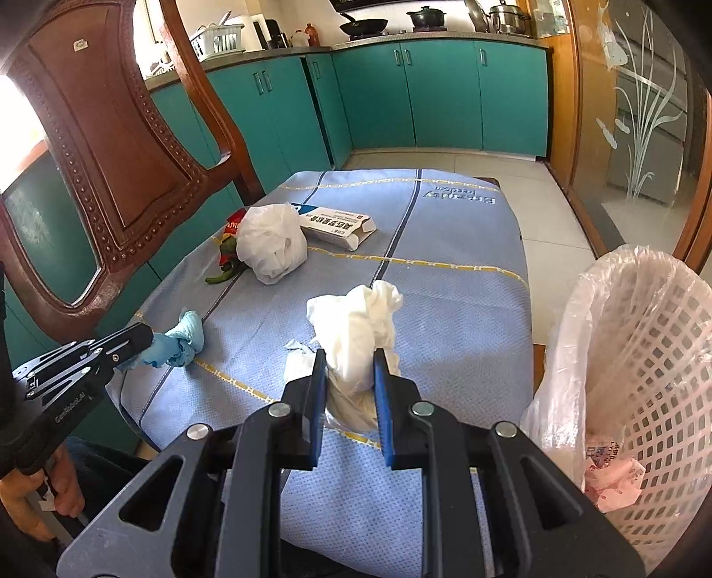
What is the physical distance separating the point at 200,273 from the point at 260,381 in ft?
0.688

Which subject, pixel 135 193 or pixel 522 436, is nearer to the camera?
pixel 522 436

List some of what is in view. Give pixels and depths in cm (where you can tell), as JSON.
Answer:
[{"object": "white tissue wad", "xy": [356, 329], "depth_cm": 11.4}, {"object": "basket", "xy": [641, 356]}]

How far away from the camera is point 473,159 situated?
4.610 feet

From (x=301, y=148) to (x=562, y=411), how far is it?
135.4cm

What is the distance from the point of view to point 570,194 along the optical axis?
971mm

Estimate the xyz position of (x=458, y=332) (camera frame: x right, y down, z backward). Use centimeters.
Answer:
(7.6, 3.2, -18.5)

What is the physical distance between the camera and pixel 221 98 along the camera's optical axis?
69.5cm

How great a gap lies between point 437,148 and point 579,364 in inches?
68.83

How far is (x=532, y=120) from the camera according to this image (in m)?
1.126

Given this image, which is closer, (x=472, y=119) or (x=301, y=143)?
(x=301, y=143)

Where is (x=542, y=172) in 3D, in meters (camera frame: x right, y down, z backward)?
(1.101, -0.671, -1.206)

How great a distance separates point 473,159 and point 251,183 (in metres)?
1.452

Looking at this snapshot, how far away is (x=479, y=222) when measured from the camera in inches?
10.50

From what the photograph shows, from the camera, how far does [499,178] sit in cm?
121.9

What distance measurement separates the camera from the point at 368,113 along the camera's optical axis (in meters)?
1.478

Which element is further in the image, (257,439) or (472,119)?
(472,119)

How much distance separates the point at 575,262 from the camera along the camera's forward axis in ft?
2.428
